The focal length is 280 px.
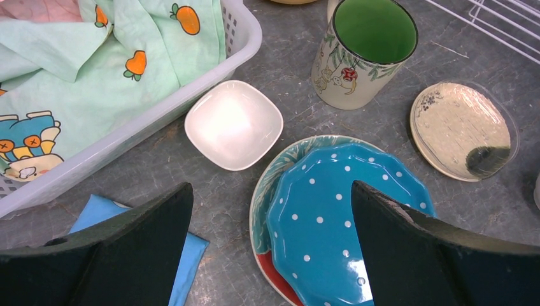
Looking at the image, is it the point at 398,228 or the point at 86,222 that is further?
the point at 86,222

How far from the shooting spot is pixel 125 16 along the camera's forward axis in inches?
13.24

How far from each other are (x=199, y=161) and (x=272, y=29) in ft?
0.777

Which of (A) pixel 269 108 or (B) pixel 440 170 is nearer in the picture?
(A) pixel 269 108

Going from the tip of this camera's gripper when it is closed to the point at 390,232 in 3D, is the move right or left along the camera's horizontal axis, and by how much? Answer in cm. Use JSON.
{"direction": "right", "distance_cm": 4.3}

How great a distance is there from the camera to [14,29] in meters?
0.306

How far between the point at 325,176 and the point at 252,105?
0.126 m

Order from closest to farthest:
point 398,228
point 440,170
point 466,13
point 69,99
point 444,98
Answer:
point 398,228 < point 69,99 < point 440,170 < point 444,98 < point 466,13

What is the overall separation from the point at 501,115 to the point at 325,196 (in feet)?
1.077

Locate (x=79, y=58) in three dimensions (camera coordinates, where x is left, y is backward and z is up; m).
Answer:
(0.230, -0.322, 0.113)

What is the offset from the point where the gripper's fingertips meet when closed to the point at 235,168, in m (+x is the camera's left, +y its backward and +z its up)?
(0.042, -0.159, 0.002)

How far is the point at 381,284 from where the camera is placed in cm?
10.7

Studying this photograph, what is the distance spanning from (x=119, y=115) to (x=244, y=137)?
153 millimetres

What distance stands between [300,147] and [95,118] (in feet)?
0.822

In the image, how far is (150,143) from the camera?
1.161 feet

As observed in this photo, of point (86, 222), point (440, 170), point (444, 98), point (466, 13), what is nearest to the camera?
point (86, 222)

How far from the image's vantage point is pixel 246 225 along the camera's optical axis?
33.5 centimetres

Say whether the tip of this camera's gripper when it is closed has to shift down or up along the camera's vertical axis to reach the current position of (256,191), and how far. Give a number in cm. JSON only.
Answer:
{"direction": "down", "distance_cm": 2.5}

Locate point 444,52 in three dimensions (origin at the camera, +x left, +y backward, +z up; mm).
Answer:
(-282, -452, 168)

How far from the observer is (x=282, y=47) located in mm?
420

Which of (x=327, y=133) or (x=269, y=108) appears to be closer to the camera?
(x=269, y=108)

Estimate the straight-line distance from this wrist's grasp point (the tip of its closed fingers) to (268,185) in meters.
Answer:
0.181

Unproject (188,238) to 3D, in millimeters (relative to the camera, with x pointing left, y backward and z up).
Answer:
(97, -310, -96)

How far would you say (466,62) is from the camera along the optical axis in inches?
17.74

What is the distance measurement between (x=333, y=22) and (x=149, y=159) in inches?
10.85

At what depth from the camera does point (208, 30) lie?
12.87 inches

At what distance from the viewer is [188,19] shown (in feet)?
1.072
